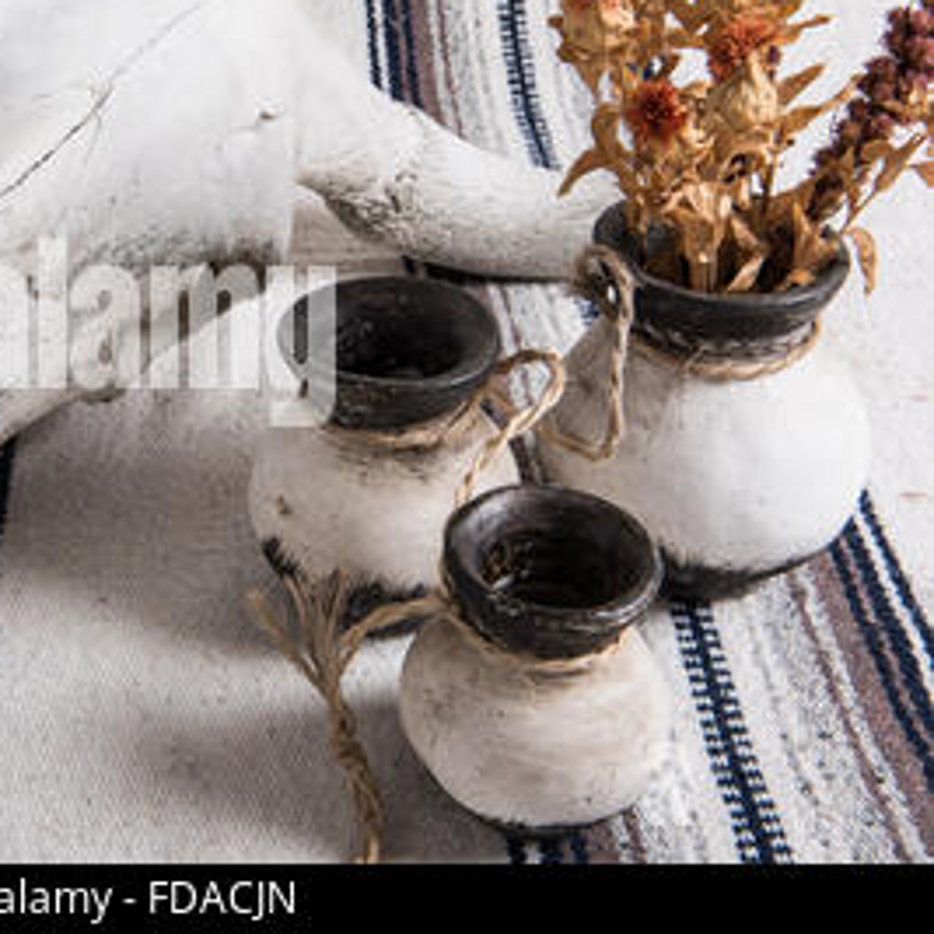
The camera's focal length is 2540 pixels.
The real width of the white ceramic pot at (x=718, y=432) is roughly 11.5 centimetres.
In camera coordinates, the small white ceramic jug at (x=540, y=662) has a depth of 82.7 centimetres.
At its longest, the black painted pot rim at (x=715, y=306) measures roughly 8.1 centimetres.
The width across the small white ceramic jug at (x=540, y=662) works out to 8.3 centimetres.
